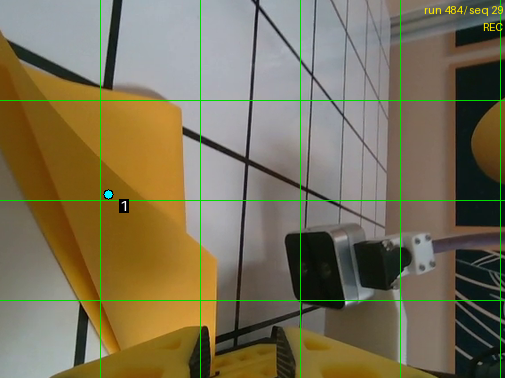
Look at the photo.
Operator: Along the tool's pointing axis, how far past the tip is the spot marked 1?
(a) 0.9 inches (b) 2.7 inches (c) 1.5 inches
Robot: (c) 1.5 inches
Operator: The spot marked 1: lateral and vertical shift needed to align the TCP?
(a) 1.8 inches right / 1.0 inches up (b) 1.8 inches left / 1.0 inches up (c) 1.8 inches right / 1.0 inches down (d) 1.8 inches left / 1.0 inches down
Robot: (b) 1.8 inches left / 1.0 inches up
